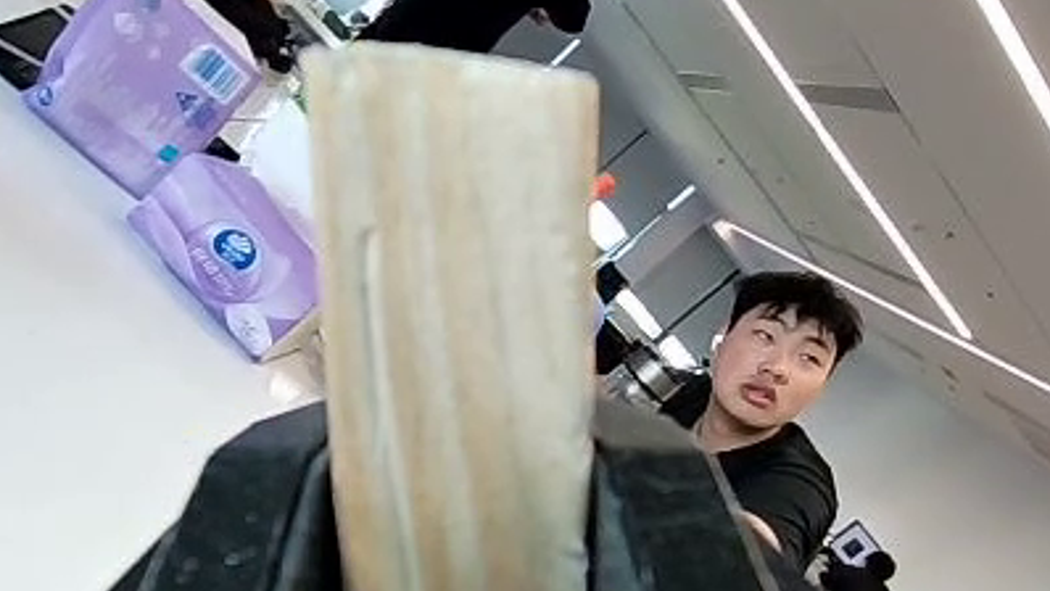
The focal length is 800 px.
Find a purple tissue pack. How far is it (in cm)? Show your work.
Pixel: (146, 77)
Edges: (80, 151), (204, 4)
Apparent size = sqrt((204 - 80)**2 + (151 - 4)**2) = 192 px
Real size ~ 11.9 cm
Distance from the camera = focal length * real size / apparent size = 800 * 11.9 / 192 = 49.6 cm
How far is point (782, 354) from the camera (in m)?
1.082
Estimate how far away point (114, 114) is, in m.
0.489
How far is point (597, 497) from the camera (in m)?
0.069
